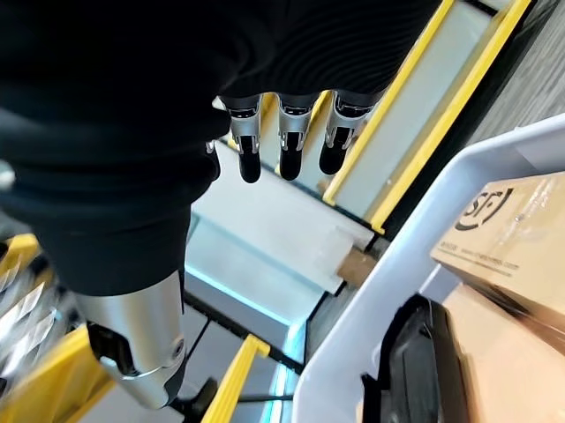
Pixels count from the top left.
the point at (490, 257) depth from viewpoint	304 mm
distance from camera to the point at (478, 268)	311 mm
the point at (480, 361)/the point at (135, 369) farther from lens	The point at (480, 361)
